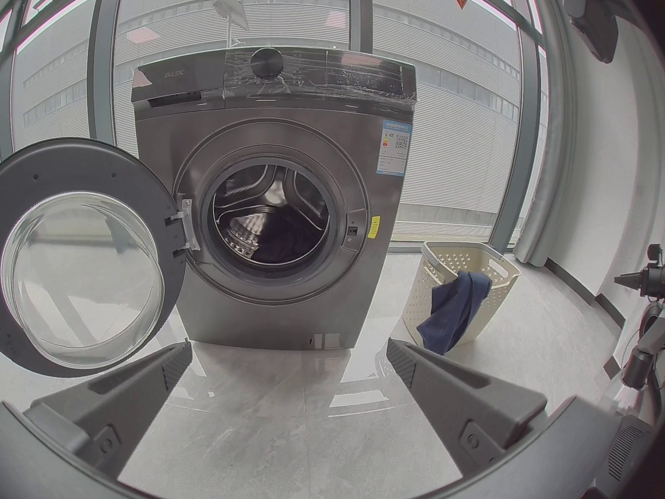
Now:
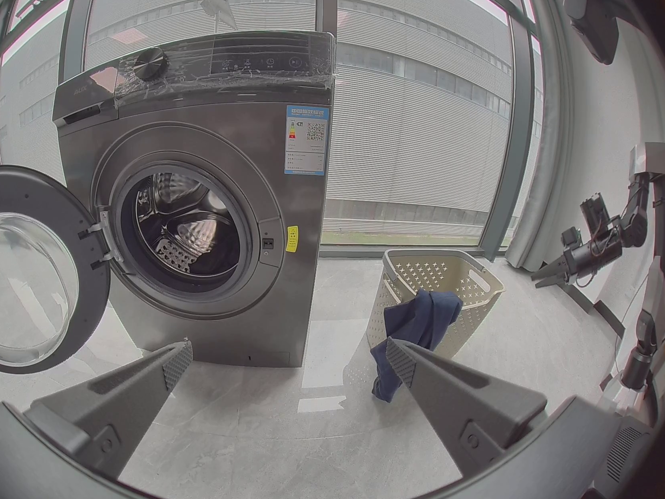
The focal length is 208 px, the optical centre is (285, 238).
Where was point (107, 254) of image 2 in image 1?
[187, 243]
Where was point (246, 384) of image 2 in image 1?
[305, 366]
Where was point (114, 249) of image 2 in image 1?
[192, 238]
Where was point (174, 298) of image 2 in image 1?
[251, 285]
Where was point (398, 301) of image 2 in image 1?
[440, 282]
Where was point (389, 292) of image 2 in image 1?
[430, 276]
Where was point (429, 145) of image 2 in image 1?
[447, 149]
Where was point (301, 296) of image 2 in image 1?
[370, 277]
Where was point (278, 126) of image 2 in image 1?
[375, 135]
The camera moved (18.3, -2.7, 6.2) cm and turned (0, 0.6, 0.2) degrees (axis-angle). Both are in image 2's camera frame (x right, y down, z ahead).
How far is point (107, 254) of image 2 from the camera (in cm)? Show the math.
In image 1: (187, 243)
Lens distortion: too large to triangulate
Estimated depth: about 39.5 cm
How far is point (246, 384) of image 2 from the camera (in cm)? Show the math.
In image 1: (305, 366)
Lens distortion: too large to triangulate
Estimated depth: about 55.7 cm
